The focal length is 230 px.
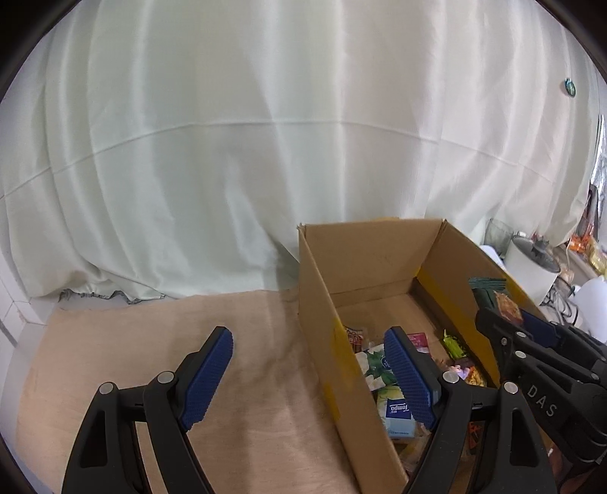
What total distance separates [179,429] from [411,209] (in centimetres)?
37.9

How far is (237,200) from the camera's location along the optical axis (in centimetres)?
32.1

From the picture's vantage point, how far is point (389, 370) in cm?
24.2

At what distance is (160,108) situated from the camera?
21.1 centimetres

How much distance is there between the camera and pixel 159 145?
0.247 metres

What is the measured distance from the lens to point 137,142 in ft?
0.748

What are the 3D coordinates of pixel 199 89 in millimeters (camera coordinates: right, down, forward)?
(-129, -208, 195)

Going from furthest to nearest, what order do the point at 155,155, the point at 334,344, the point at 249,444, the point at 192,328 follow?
the point at 192,328 > the point at 155,155 > the point at 249,444 > the point at 334,344

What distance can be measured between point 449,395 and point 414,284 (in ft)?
1.234

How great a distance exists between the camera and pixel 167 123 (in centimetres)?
23.0

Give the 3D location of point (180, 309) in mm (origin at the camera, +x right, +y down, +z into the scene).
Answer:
(-230, 79, 369)

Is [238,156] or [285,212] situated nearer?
[238,156]

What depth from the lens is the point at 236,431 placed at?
22.3 cm

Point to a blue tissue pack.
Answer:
(398, 416)

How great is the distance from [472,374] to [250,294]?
393 millimetres

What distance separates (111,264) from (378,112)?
47.8 centimetres

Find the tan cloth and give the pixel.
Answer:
(152, 342)

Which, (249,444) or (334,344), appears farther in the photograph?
(249,444)

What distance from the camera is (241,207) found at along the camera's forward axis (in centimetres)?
33.1

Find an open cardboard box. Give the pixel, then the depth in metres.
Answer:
[323,289], 0.198 metres
